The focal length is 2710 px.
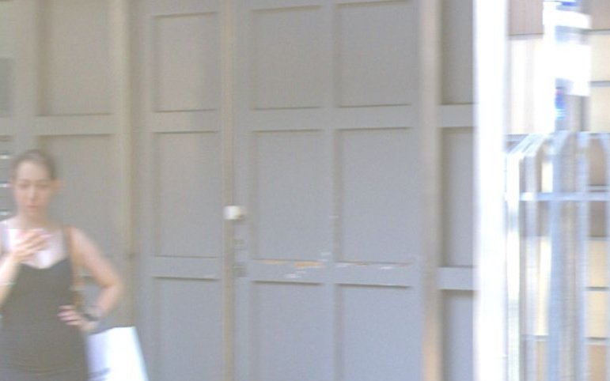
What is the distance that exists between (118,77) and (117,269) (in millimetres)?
1153

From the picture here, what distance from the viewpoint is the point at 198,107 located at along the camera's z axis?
32.6 feet

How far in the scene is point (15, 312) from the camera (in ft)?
30.0

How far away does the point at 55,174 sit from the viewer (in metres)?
9.17

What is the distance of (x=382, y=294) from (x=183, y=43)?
1374 millimetres

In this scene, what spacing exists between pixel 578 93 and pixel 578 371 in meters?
0.66

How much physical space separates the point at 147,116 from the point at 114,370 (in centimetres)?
120

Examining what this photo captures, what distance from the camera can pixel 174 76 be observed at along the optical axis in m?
10.1

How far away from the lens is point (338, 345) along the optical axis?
9.46 meters

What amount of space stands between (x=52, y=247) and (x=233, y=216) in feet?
3.17

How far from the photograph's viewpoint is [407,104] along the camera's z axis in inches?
362

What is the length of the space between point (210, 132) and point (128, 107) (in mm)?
418

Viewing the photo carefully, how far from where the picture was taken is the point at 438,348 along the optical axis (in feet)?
29.8

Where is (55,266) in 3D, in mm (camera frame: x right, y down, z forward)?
(-831, 254, 9106)

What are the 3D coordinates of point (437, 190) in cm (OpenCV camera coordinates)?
(44, 0, 908)

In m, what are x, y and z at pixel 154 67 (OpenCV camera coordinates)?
(-0.56, -0.45, 10.14)

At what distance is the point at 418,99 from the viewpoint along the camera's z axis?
361 inches

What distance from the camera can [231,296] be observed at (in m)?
9.84
